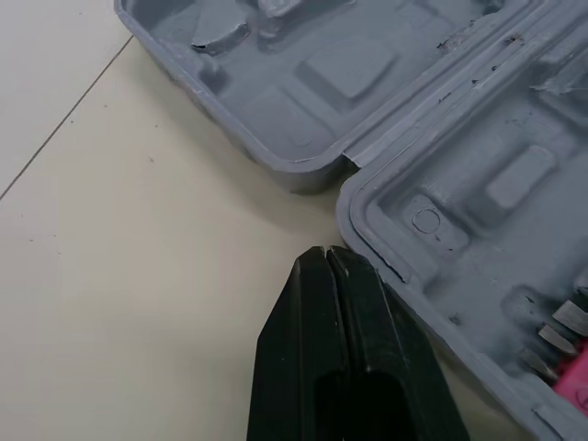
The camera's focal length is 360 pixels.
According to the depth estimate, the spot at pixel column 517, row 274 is 0.104 m from the camera.
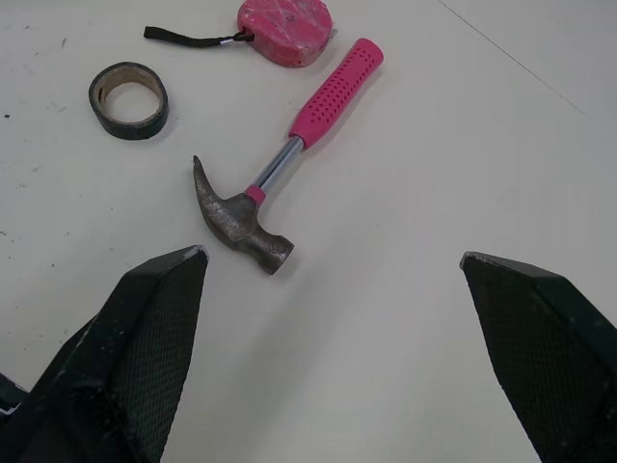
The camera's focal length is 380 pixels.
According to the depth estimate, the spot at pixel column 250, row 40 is 0.245 m from the camera.
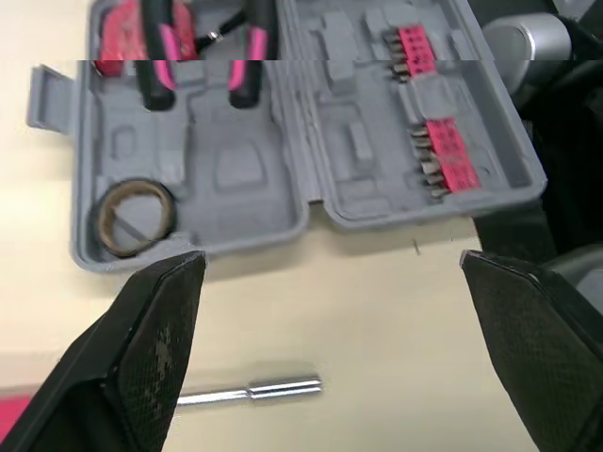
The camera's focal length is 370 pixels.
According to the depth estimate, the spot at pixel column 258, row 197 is 0.209 m from the camera.
